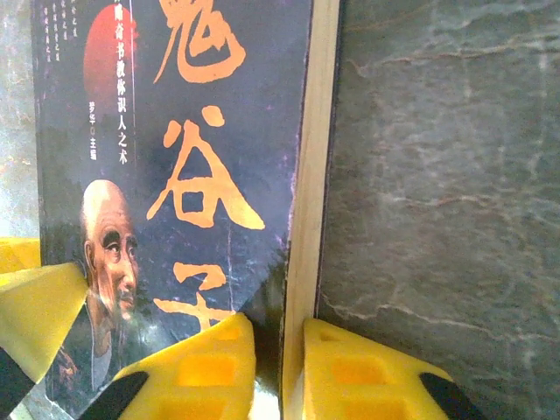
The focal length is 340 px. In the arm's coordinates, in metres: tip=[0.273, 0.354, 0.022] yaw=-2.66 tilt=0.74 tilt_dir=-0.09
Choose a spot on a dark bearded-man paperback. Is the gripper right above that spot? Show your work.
Dark bearded-man paperback: pixel (175, 175)
Spot straight below the gripper: (284, 335)
Error right in the image ≈ -0.034 m
Error up in the image ≈ 0.044 m
Image right, in the arm's axes = (cos(yaw), sin(yaw)) = (cos(-2.66), sin(-2.66)) = (-0.886, -0.463)
Image up, in the arm's axes = (-sin(yaw), cos(yaw)) = (0.463, -0.886)
Move = error right × image right + error up × image up = -0.034 × (-0.886, -0.463) + 0.044 × (0.463, -0.886) = (0.050, -0.023) m
Goal = tip + move = (0.273, 0.354) + (0.050, -0.023) = (0.323, 0.331) m
Length of the move = √(0.050² + (-0.023)²) = 0.055 m
Lined up (within 0.02 m)? 0.055 ≥ 0.02, so no
